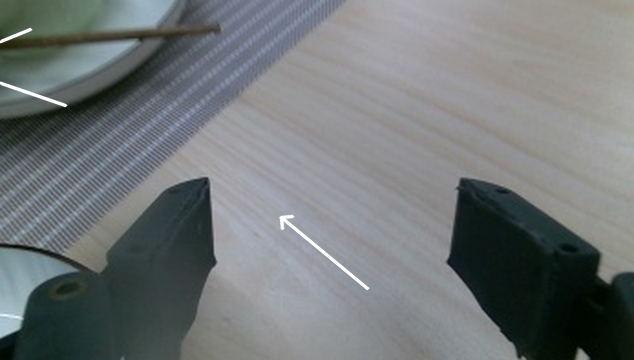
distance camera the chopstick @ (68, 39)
196 millimeters
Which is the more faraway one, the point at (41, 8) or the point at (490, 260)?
The point at (41, 8)
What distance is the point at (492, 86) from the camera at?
202 millimeters
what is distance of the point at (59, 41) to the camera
197 millimeters
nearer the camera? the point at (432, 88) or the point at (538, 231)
The point at (538, 231)
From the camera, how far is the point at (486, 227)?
85 millimeters
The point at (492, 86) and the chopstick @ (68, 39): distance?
217 millimeters
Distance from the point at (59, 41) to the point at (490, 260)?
221 millimeters
